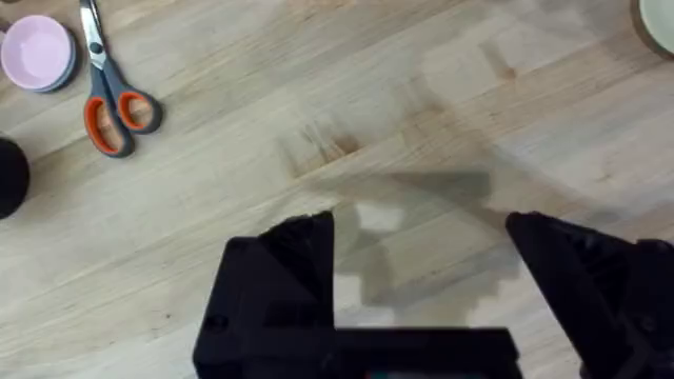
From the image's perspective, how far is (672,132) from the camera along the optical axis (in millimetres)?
352

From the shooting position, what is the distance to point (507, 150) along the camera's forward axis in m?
0.366

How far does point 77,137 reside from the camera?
0.415 m

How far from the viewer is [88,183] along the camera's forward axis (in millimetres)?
411

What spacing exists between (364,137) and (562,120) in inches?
7.35

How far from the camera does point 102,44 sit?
41.0 cm

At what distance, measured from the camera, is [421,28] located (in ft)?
1.247

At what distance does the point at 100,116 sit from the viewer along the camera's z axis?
41.1 centimetres

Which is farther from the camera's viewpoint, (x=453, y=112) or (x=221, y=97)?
(x=221, y=97)

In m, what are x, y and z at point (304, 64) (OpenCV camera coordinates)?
(-0.030, -0.131, 0.391)

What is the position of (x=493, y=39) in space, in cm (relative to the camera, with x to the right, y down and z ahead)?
(15.5, -14.9, 37.2)

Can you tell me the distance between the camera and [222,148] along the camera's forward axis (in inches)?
15.61

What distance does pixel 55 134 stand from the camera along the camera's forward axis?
1.372 ft

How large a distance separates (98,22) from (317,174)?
0.958 ft

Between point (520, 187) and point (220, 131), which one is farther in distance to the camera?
point (220, 131)

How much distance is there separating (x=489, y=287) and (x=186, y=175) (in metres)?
0.321

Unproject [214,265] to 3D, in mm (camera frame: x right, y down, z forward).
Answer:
(-122, 74, 391)

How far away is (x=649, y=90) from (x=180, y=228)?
0.472 metres

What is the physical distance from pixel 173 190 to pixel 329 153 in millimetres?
168

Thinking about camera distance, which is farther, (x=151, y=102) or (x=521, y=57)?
(x=151, y=102)

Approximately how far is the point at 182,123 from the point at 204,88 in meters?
0.043
